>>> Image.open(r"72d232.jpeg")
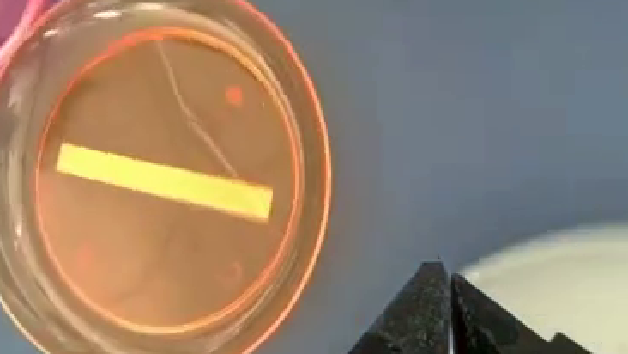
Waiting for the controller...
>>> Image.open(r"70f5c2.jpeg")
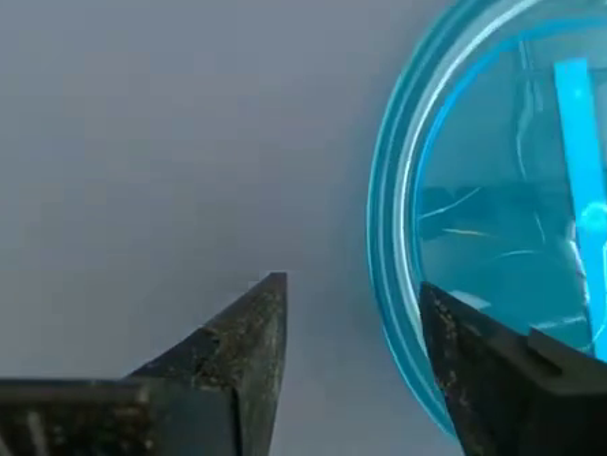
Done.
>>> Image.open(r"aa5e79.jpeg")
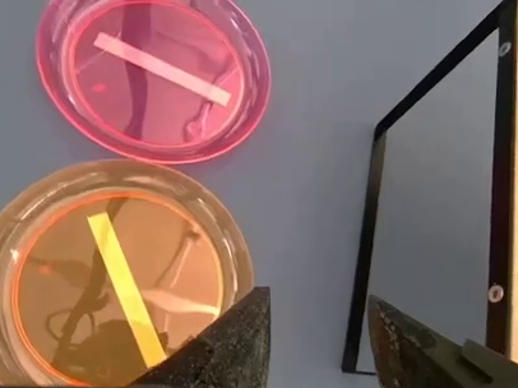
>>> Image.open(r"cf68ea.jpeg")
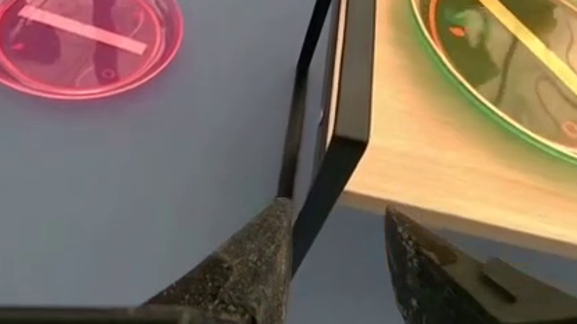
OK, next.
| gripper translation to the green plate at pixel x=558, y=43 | right 0.133 m; up 0.019 m; forward 0.145 m |
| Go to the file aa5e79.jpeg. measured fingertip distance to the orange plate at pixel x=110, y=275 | 0.178 m |
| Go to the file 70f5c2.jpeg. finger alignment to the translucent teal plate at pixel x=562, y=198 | right 0.063 m; up 0.015 m |
